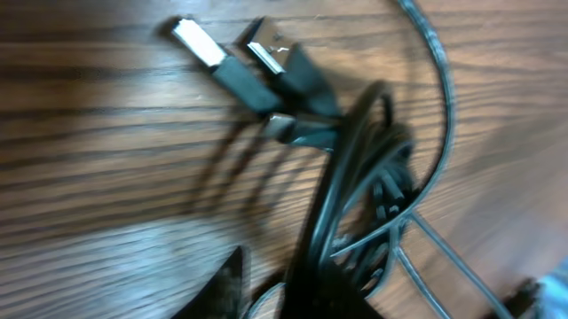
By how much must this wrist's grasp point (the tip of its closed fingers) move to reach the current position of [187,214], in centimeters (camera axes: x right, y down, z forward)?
(-3.3, -1.5, 0.6)

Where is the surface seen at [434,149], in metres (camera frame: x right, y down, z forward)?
(0.088, -0.006, 0.169)

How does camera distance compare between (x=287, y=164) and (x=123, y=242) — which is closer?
(x=123, y=242)

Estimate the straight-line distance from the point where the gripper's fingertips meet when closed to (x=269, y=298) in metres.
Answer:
0.058

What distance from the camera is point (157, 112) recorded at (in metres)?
0.083

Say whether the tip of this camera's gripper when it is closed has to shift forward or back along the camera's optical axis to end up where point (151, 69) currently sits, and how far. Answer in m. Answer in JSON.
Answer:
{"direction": "back", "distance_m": 0.017}

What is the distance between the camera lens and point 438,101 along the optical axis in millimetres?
153

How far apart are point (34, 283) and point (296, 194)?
91 mm

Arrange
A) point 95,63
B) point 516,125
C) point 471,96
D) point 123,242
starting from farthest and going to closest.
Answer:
point 516,125
point 471,96
point 123,242
point 95,63

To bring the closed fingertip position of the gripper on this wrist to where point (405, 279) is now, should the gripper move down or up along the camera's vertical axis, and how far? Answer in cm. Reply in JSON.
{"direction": "down", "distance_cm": 5.8}

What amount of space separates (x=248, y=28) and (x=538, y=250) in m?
0.566

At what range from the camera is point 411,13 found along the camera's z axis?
0.382 feet

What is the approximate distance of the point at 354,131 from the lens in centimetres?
8.3

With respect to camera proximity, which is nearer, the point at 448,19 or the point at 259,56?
the point at 259,56

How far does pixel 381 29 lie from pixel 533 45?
0.143 m

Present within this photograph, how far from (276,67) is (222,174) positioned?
0.041 meters

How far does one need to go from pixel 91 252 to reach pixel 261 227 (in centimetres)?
6.0

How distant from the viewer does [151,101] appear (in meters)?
0.081

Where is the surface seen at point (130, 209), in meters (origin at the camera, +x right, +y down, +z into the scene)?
(-0.048, 0.015, 0.089)

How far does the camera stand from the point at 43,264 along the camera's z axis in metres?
0.082

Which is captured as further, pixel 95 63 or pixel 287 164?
pixel 287 164

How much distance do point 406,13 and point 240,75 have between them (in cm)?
7.9

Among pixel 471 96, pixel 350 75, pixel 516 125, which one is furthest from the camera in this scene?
pixel 516 125

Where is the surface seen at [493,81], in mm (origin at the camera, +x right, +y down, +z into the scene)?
(129, -48, 176)

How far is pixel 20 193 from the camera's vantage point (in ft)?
0.240

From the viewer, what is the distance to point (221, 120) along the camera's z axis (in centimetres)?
9.4

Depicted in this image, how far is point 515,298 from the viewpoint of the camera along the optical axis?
1.525 ft
